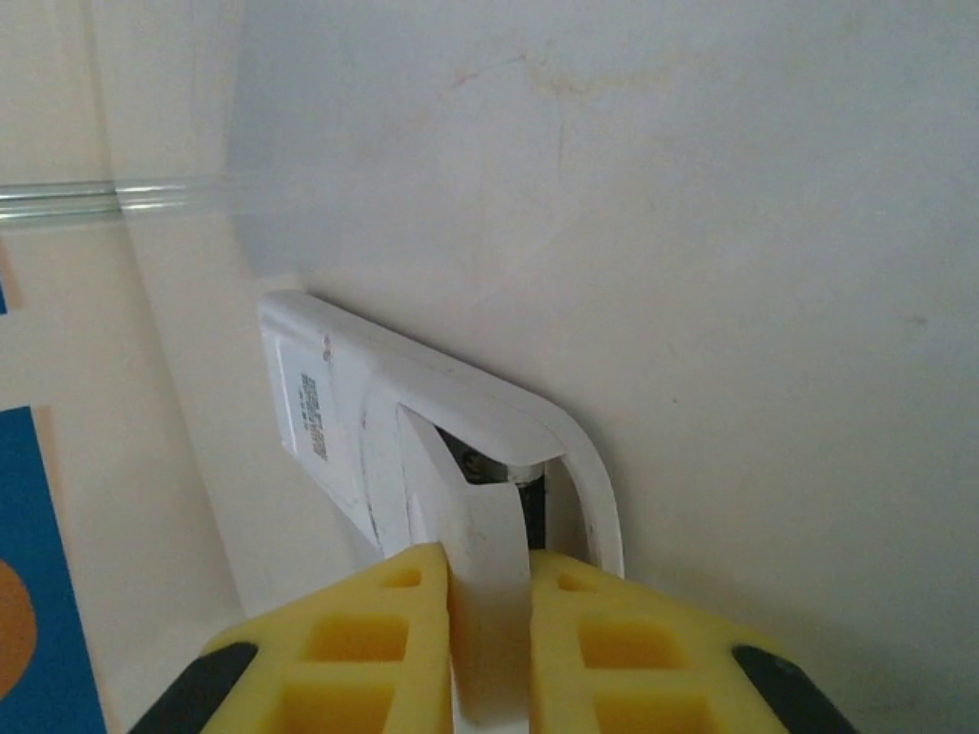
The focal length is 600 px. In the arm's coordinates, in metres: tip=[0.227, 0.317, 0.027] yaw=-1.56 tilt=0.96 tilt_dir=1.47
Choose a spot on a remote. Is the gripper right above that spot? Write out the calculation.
Remote: pixel (329, 401)
Spot straight below the gripper: (583, 538)
Gap right in the image ≈ -0.071 m
Gap up in the image ≈ 0.004 m
Image right, in the arm's axes = (cos(yaw), sin(yaw)) = (cos(-1.56), sin(-1.56)) = (0.011, -1.000)
Image up, in the arm's axes = (-sin(yaw), cos(yaw)) = (1.000, 0.011)
Move = gap right · image right + gap up · image up = -0.071 · (0.011, -1.000) + 0.004 · (1.000, 0.011) = (0.003, 0.071) m
Target = tip + move = (0.227, 0.317) + (0.003, 0.071) = (0.230, 0.388) m
Distance to move = √(0.003² + 0.071²) = 0.071 m
Lined up (within 0.02 m)? 0.071 ≥ 0.02, so no
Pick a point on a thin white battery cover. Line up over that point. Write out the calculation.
Thin white battery cover: pixel (482, 513)
Spot straight below the gripper: (583, 538)
Gap right in the image ≈ 0.005 m (measured in the arm's xy plane; from this camera angle, the point appears left of the landing spot)
Gap up in the image ≈ 0.018 m
Image right, in the arm's axes = (cos(yaw), sin(yaw)) = (cos(-1.56), sin(-1.56)) = (0.011, -1.000)
Image up, in the arm's axes = (-sin(yaw), cos(yaw)) = (1.000, 0.011)
Move = gap right · image right + gap up · image up = 0.005 · (0.011, -1.000) + 0.018 · (1.000, 0.011) = (0.018, -0.005) m
Target = tip + move = (0.227, 0.317) + (0.018, -0.005) = (0.245, 0.312) m
Distance to move = √(0.018² + (-0.005)²) = 0.019 m
Already lined up (within 0.02 m)? 0.019 < 0.02, so yes
